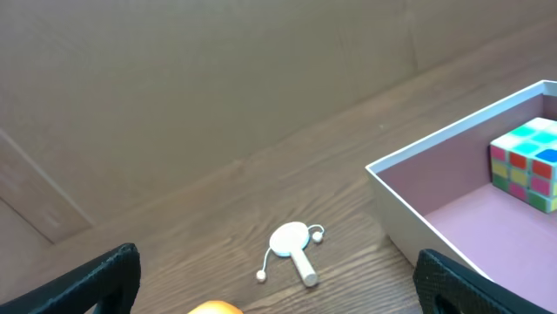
1. Estimate how far the cube sits to the left or right of the gripper tips.
Best guess: 21.6 cm right.
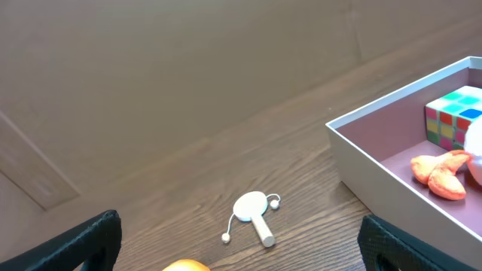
2. Estimate how far the cube near x=454, y=110 sits to the left or right of the gripper tips.
Best guess: 24.1 cm right.
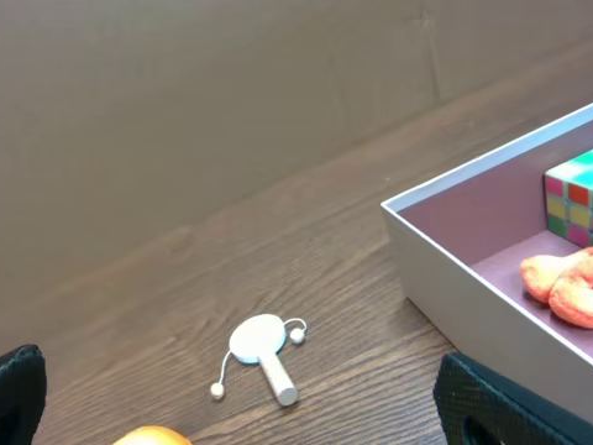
3. Estimate how far the cube near x=592, y=181 sits to the left or right of the gripper tips.
Best guess: 24.1 cm right.
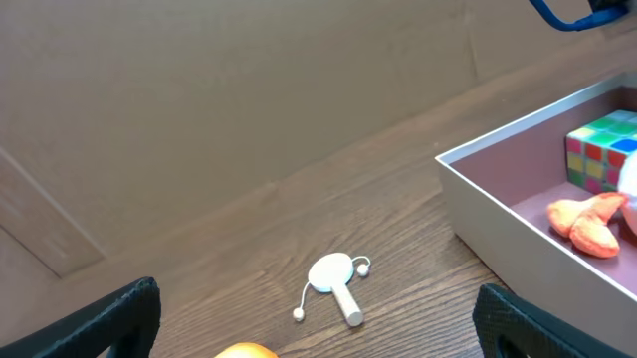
4. Estimate how far the cube sits to the left or right of the gripper tips.
Best guess: 23.9 cm right.
